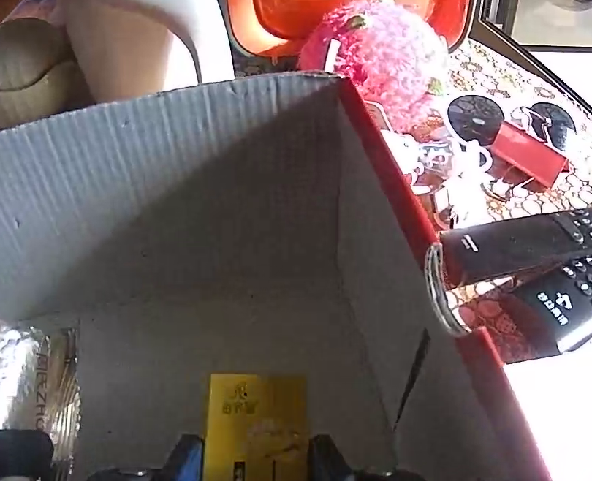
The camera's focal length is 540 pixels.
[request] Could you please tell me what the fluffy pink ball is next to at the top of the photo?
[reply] A shiny orange object
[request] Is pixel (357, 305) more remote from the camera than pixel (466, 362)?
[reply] Yes
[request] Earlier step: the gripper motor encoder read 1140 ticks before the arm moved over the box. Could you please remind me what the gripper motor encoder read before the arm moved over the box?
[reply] The gripper motor encoder read 1140 ticks.
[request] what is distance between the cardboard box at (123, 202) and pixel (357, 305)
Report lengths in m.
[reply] 0.112
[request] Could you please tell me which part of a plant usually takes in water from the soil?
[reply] The roots
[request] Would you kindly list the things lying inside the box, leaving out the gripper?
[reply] A yellow-gold rectangular item and a shiny wrapper
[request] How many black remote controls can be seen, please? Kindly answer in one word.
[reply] Two
